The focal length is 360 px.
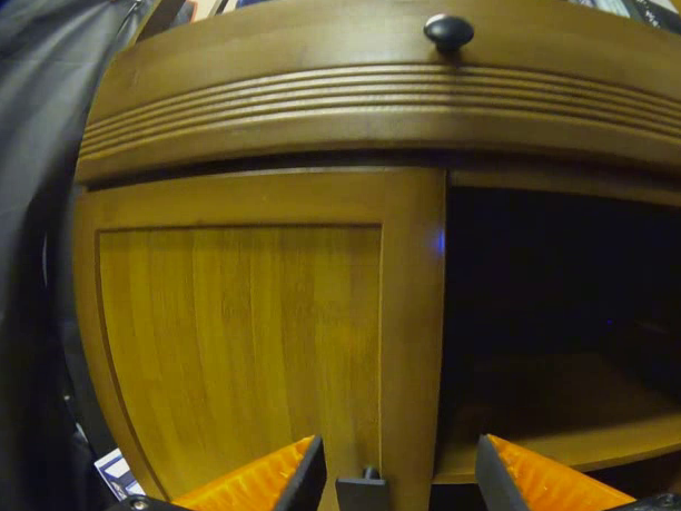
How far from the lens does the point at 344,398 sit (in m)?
0.187

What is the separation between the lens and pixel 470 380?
0.349m

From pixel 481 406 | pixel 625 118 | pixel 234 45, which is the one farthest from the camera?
pixel 481 406

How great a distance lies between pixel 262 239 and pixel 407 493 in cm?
20.4

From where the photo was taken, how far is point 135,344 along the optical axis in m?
0.219

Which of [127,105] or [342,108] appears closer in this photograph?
[342,108]

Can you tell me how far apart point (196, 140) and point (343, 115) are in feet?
0.285

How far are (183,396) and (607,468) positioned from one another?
309 mm

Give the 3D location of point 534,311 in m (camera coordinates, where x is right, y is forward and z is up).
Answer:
(0.255, 0.415, -0.083)

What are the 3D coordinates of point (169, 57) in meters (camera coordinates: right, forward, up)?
(-0.129, 0.195, 0.159)

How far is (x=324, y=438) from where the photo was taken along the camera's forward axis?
7.60 inches

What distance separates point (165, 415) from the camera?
221 millimetres

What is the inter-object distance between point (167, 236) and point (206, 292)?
0.047 metres

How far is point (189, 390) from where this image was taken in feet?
0.693

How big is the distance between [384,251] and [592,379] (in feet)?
1.048

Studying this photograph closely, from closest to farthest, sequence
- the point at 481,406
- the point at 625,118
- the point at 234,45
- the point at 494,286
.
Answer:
the point at 625,118 → the point at 234,45 → the point at 481,406 → the point at 494,286

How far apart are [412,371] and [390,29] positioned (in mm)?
212

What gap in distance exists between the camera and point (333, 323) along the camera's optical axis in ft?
0.604

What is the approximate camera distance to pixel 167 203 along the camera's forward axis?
198 millimetres

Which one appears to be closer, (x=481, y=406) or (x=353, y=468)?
(x=353, y=468)

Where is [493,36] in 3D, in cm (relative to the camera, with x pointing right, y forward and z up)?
(7.4, 14.3, 13.6)

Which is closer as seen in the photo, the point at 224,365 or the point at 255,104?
the point at 255,104

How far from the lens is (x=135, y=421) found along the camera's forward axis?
0.232m
